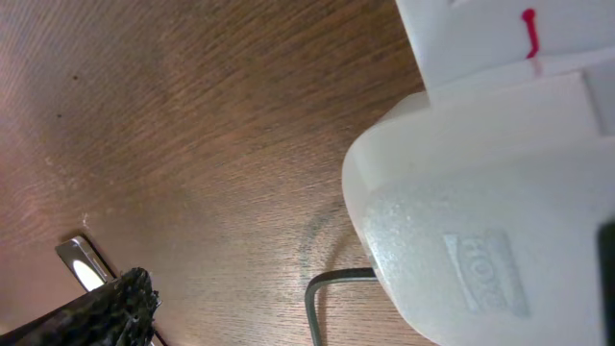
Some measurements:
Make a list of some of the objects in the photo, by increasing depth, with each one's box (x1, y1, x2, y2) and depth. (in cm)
1. white plastic container: [342, 0, 615, 346]; 4.4 cm
2. black cable: [305, 268, 378, 346]; 14.1 cm
3. silver metal object: [56, 235, 166, 346]; 28.3 cm

